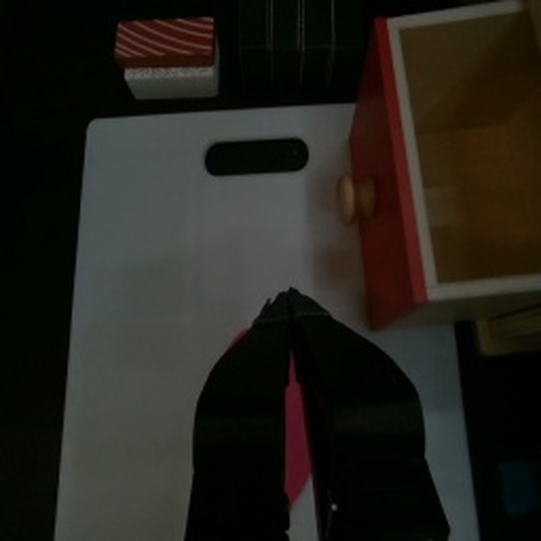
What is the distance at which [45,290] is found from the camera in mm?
255

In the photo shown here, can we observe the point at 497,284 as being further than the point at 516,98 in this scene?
No

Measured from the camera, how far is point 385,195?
18.0cm

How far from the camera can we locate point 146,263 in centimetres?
25.2

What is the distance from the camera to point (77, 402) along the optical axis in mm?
235

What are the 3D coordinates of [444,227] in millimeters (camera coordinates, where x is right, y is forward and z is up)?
(130, 242, 24)

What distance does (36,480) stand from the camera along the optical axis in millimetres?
230

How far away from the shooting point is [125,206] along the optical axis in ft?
0.86

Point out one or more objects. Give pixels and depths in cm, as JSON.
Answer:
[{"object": "drawer", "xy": [476, 138], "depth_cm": 25.2}]

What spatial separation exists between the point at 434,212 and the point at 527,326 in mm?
83

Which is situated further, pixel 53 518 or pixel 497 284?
pixel 53 518

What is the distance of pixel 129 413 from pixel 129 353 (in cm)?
3.1

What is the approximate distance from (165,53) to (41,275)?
6.39 inches

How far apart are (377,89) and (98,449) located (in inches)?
9.90

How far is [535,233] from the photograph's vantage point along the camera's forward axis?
0.23 metres

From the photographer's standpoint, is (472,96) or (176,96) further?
(176,96)

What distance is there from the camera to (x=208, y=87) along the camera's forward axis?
0.27 m

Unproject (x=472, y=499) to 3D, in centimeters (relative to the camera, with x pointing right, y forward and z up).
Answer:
(13.7, 22.1, -11.6)
